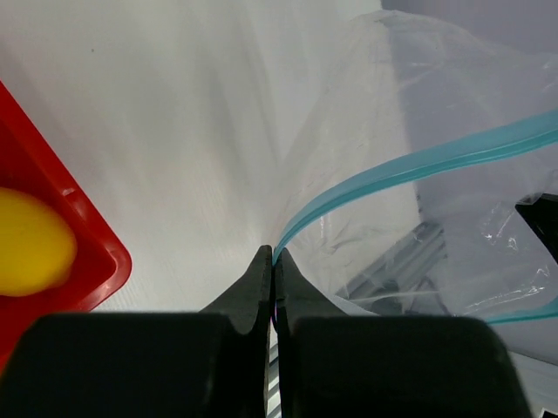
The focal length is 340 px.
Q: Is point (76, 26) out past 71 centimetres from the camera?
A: No
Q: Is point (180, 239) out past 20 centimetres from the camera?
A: Yes
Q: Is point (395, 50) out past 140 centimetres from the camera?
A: No
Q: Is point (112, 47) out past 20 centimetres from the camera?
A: Yes
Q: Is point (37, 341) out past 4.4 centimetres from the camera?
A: No
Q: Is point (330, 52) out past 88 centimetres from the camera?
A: No
